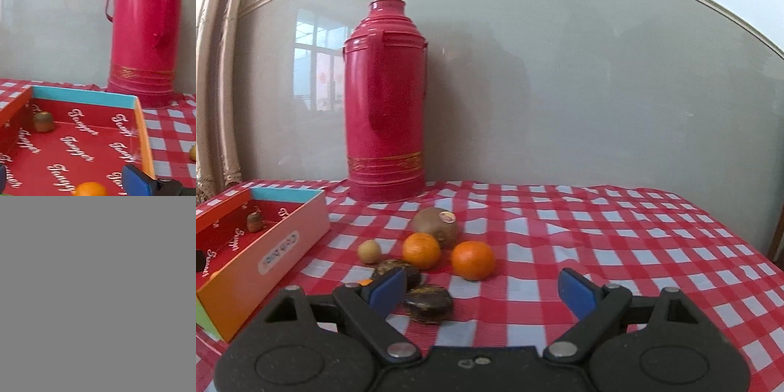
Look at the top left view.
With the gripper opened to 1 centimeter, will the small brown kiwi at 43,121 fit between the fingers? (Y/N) N
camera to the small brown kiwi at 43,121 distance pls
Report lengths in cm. 33.3 centimeters
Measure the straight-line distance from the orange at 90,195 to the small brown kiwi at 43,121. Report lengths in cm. 16.5 centimeters
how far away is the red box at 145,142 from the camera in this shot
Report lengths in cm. 21.0 centimeters
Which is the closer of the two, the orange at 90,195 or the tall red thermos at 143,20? the orange
